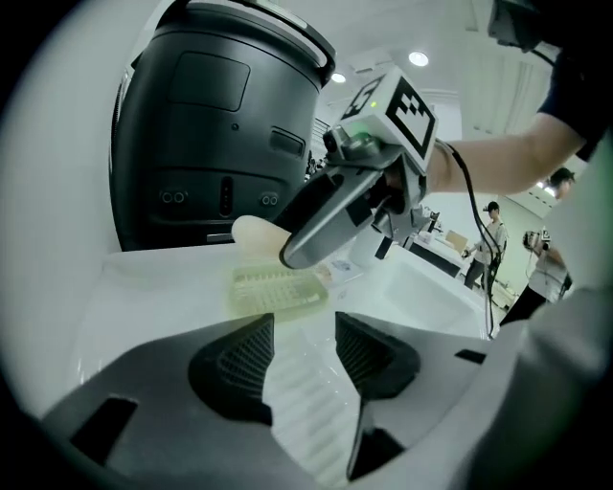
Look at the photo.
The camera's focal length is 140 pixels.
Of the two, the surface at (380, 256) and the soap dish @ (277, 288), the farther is the surface at (380, 256).
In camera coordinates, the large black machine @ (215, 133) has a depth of 9 inches.
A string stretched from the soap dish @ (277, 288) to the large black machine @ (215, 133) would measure 13 inches.
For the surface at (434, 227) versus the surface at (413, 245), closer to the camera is the surface at (413, 245).
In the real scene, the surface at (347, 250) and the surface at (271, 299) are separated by 8 inches, point to point.
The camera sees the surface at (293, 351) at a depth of 5 inches.
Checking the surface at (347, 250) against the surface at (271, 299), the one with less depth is the surface at (271, 299).
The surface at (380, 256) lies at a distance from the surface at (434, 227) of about 57 inches.
